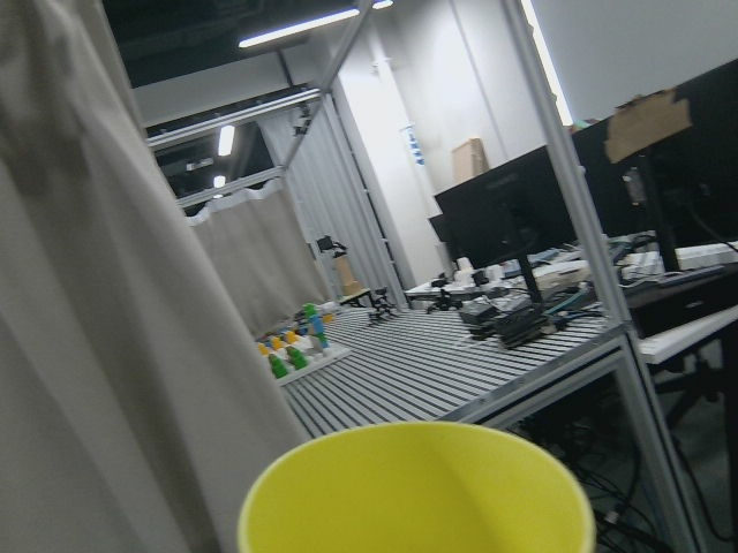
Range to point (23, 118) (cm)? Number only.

72.1

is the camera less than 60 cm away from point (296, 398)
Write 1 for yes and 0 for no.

0

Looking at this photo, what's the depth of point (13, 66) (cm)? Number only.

70.9

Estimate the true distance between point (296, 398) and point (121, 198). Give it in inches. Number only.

31.2

